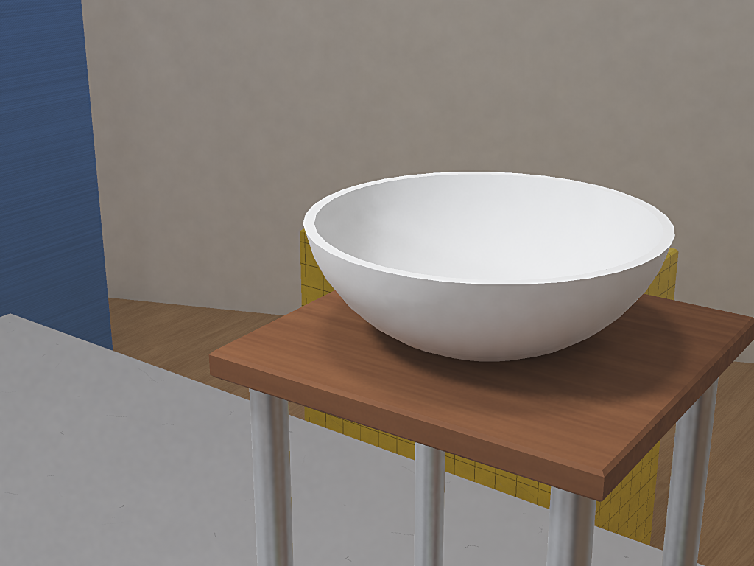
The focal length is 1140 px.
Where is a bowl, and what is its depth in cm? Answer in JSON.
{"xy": [487, 247], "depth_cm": 35.4}
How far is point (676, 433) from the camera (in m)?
0.343
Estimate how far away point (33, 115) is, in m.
2.054
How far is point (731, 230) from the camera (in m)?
2.988
